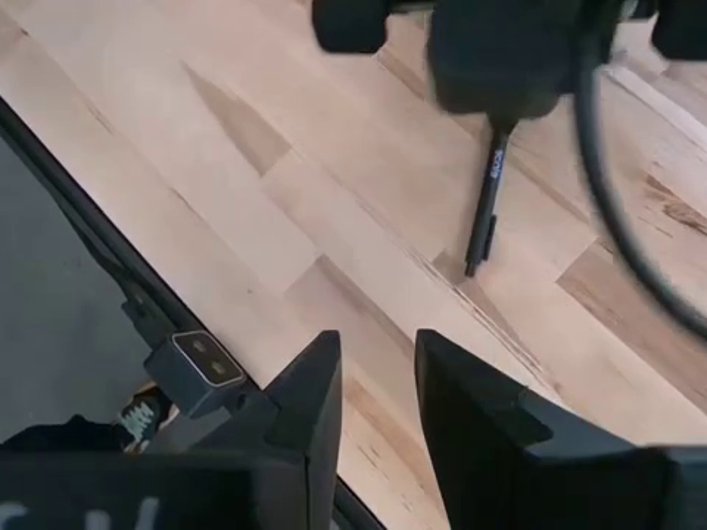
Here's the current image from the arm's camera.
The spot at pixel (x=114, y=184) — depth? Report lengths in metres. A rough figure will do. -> ~0.36 metres
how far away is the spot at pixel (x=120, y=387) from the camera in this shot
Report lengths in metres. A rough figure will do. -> ~1.19 metres
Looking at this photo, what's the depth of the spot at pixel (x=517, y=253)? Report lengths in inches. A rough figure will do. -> ~12 inches
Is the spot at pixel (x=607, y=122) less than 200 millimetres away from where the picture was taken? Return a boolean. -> false
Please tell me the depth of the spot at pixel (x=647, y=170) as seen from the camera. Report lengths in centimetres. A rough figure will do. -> ~30 centimetres
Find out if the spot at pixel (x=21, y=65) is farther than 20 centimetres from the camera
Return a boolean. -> true
